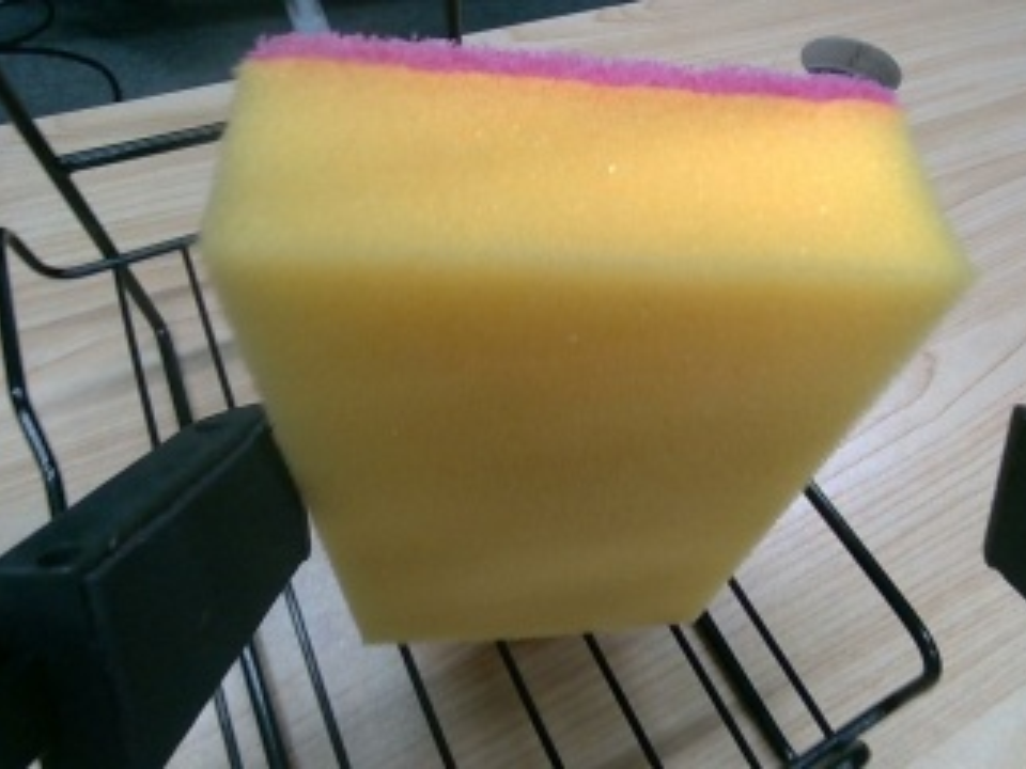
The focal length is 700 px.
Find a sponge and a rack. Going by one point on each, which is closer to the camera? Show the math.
Sponge: at (591, 270), depth ≈ 6.1 cm
Rack: at (286, 719), depth ≈ 16.4 cm
Depths: 6.1 < 16.4
Closer to the camera: sponge
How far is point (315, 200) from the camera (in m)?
0.06
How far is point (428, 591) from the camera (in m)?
0.12
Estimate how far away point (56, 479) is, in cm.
14.1
